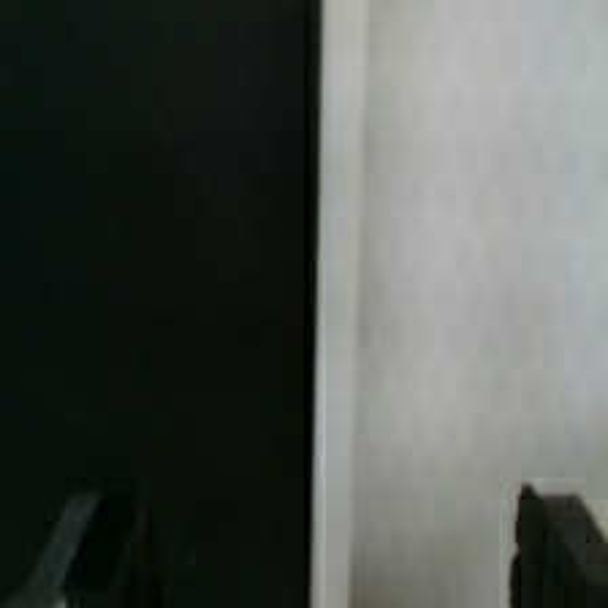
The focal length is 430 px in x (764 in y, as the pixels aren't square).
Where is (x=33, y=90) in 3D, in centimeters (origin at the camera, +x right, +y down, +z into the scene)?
(-6.1, -2.6, 9.5)

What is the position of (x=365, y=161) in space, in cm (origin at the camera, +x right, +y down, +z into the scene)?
(1.2, -1.6, 8.9)

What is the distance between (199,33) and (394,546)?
0.078 metres

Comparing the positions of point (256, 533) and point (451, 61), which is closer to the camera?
point (451, 61)

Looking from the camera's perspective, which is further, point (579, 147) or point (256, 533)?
point (256, 533)

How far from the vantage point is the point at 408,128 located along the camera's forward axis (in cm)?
8.8

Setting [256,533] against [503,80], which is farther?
[256,533]

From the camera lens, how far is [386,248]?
0.299 ft

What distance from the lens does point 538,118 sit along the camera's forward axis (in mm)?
85

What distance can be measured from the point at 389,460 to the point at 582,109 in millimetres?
56

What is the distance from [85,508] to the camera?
7.8 cm

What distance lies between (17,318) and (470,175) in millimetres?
106

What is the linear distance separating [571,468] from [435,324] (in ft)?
0.115

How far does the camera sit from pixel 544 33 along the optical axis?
3.27 inches

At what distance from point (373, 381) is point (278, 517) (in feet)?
0.100

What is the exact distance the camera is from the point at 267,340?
0.322 feet

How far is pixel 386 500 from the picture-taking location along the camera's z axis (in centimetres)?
9.9

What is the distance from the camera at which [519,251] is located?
0.089 meters

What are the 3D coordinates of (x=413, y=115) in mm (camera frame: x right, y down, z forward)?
(21, -21, 87)

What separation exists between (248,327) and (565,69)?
2.82 inches

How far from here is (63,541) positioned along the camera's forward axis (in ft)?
0.241
